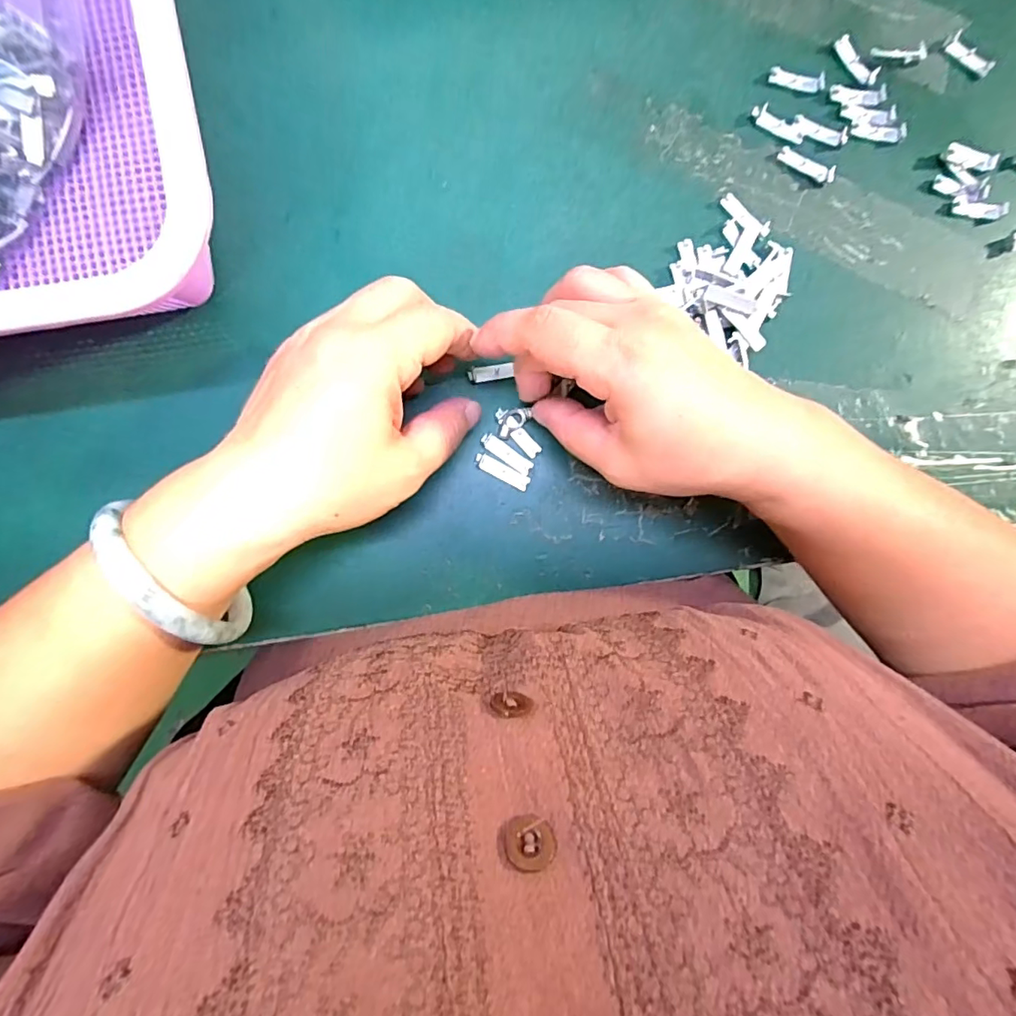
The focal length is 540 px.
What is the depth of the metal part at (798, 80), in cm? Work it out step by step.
Edge pixels: (767, 76), (825, 85)
Actual size ≈ 3.0 cm
Size in the image = √((825 − 767)² + (85 − 76)²) = 59 px
Depth = focal length × actual size ÷ size in the image = 540 × 3.0 ÷ 59 = 27.5 cm
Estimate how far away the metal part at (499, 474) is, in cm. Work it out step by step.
Edge pixels: (476, 458), (527, 485)
Actual size ≈ 2.9 cm
Size in the image = √((527 − 476)² + (485 − 458)²) = 58 px
Depth = focal length × actual size ÷ size in the image = 540 × 2.9 ÷ 58 = 27.0 cm
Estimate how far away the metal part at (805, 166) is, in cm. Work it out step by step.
Edge pixels: (776, 154), (833, 179)
Actual size ≈ 3.2 cm
Size in the image = √((833 − 776)² + (179 − 154)²) = 62 px
Depth = focal length × actual size ÷ size in the image = 540 × 3.2 ÷ 62 = 27.9 cm
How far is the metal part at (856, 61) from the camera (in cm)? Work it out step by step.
Edge pixels: (834, 41), (875, 83)
Actual size ≈ 3.1 cm
Size in the image = √((875 − 834)² + (83 − 41)²) = 59 px
Depth = focal length × actual size ÷ size in the image = 540 × 3.1 ÷ 59 = 28.4 cm
